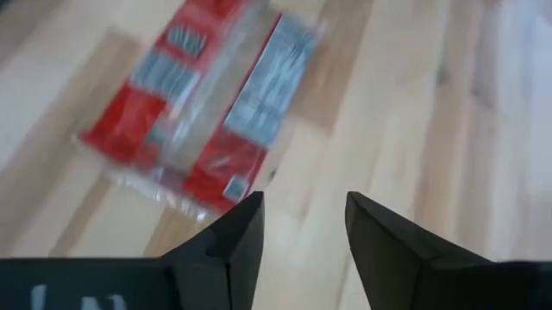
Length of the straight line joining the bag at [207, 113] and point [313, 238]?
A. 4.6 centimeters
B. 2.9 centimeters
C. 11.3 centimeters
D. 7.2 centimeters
C.
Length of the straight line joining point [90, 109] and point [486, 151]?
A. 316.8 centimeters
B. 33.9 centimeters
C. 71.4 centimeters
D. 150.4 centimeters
B.
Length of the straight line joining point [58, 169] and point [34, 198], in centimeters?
1.9 centimeters
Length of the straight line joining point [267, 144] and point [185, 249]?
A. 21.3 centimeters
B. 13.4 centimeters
B.
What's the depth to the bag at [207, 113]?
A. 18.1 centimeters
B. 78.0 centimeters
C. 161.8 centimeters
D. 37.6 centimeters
A.
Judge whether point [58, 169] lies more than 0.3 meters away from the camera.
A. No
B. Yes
A.
